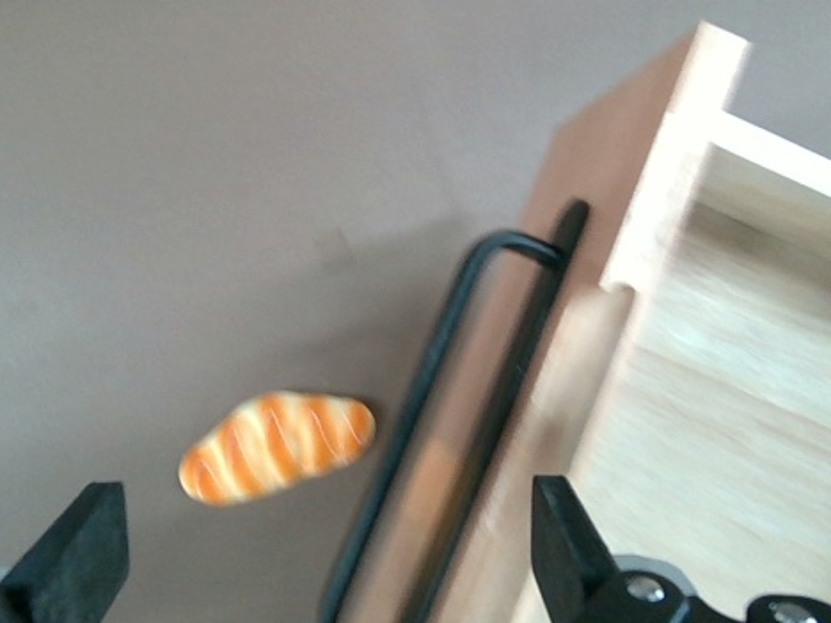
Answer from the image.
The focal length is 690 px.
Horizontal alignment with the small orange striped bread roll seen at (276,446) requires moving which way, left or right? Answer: left
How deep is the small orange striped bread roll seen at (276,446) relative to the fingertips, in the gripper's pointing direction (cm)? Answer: 27.2cm
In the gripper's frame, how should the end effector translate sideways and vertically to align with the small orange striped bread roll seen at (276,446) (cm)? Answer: left by 5.2cm, then down by 13.3cm
